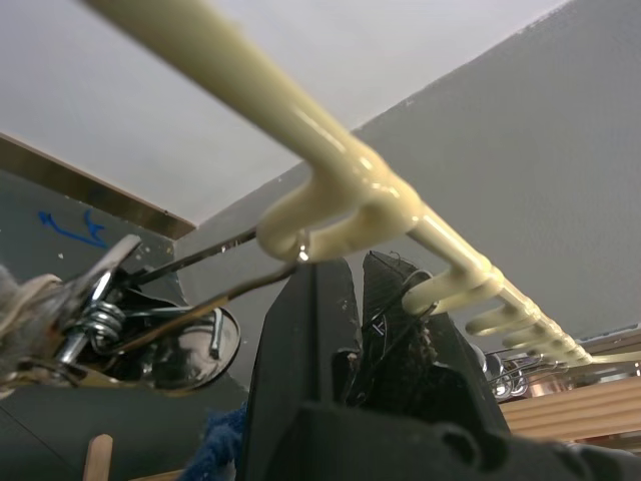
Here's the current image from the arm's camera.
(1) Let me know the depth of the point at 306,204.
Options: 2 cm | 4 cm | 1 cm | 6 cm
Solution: 6 cm
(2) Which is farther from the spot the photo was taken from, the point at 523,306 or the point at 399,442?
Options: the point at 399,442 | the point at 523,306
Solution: the point at 523,306
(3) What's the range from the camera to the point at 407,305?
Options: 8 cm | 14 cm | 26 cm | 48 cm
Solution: 8 cm
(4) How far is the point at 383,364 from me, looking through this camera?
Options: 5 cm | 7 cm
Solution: 7 cm
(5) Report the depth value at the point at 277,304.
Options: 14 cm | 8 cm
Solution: 8 cm
